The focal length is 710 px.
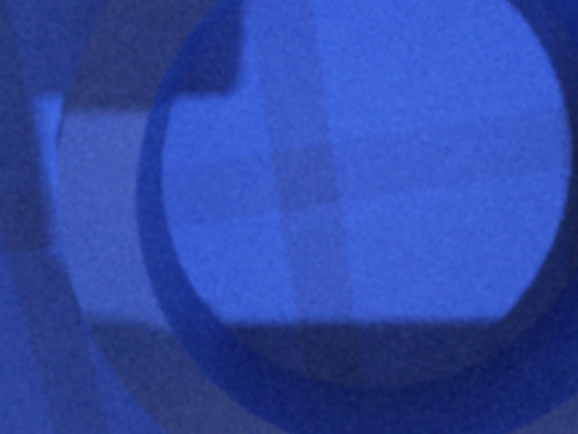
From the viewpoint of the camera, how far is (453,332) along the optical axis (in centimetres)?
12.8

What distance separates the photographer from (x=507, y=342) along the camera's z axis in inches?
5.06

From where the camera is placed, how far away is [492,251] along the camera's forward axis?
0.410ft

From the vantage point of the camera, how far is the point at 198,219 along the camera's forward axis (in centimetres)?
12.2

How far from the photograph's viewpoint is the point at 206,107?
0.12 metres

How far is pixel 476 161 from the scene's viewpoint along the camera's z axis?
0.12 metres

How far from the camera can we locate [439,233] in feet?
0.41

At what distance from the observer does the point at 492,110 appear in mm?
120
